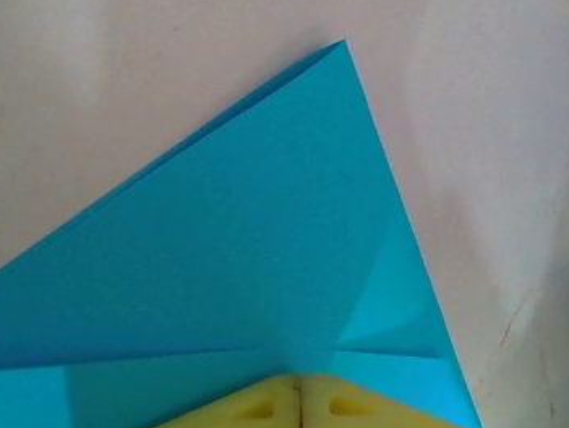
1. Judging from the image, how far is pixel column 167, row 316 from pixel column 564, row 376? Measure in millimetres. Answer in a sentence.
The straight-line distance between pixel column 167, row 316 and pixel column 564, row 376 is 122 millimeters.
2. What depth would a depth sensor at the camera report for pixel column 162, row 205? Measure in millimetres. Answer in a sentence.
The picture puts pixel column 162, row 205 at a depth of 76 millimeters.
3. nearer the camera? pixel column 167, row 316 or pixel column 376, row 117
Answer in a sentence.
Pixel column 167, row 316 and pixel column 376, row 117 differ in depth, and the closer of them is pixel column 167, row 316.
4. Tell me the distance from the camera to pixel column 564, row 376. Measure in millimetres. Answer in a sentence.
The estimated depth of pixel column 564, row 376 from the camera is 161 millimeters.
